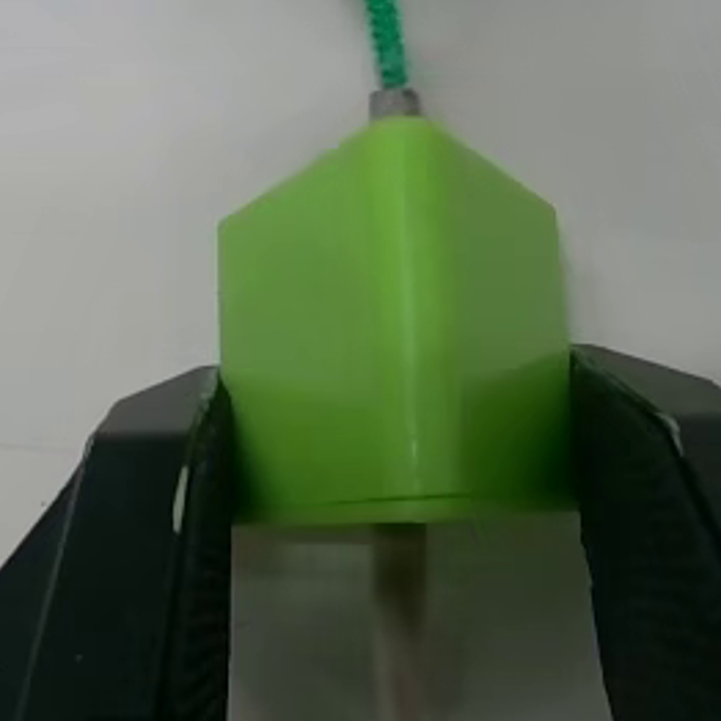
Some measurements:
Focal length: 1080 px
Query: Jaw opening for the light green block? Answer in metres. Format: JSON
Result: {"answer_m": 0.030}
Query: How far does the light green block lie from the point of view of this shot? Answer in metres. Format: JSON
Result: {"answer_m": 0.079}
